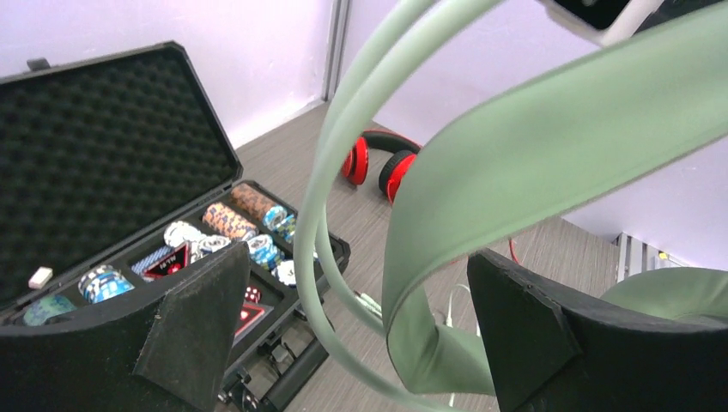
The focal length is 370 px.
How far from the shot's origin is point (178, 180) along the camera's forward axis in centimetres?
52.0

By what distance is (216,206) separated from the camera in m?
0.506

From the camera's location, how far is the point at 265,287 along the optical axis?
18.05 inches

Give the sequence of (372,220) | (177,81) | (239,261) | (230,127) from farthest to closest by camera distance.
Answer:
(230,127) → (372,220) → (177,81) → (239,261)

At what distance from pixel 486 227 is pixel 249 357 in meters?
0.374

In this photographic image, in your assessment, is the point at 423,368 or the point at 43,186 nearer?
the point at 423,368

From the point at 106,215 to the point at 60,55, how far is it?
0.631 feet

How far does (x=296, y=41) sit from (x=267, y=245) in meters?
0.473

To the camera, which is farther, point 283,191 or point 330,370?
point 283,191

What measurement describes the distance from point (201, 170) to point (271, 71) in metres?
0.294

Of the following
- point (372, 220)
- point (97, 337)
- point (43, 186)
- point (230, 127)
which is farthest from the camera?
point (230, 127)

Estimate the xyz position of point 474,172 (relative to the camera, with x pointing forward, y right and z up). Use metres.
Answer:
(0.092, 0.027, 0.009)

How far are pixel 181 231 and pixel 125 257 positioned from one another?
69 mm

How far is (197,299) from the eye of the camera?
9.8 cm

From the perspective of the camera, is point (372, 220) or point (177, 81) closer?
point (177, 81)

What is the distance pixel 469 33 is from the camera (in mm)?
701

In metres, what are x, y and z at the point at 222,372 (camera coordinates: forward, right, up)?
(0.115, -0.044, -0.051)

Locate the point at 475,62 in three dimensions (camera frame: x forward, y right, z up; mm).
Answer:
(720, 217, 285)

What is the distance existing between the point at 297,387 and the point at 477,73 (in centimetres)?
63.6

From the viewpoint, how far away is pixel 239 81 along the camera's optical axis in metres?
0.680

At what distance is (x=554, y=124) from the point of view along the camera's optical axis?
0.085 metres

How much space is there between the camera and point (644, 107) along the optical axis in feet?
0.253

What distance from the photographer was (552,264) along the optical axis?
0.646 metres
